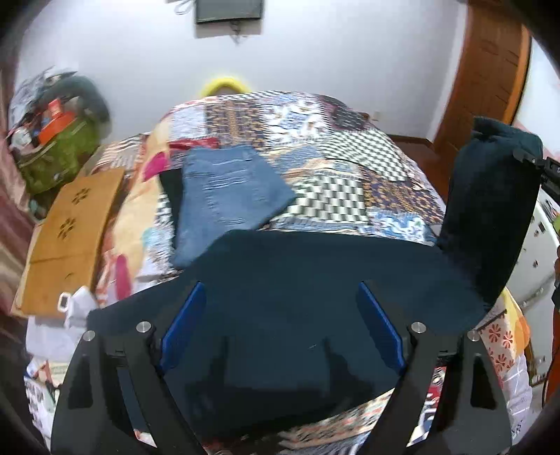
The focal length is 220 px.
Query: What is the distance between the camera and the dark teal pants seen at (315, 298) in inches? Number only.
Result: 8.7
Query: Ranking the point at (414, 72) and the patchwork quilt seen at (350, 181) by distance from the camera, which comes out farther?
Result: point at (414, 72)
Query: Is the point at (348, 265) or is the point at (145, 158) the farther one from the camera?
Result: point at (145, 158)
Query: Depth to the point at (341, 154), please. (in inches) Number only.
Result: 18.0
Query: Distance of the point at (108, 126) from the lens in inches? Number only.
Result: 41.1
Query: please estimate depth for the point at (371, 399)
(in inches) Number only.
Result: 5.3
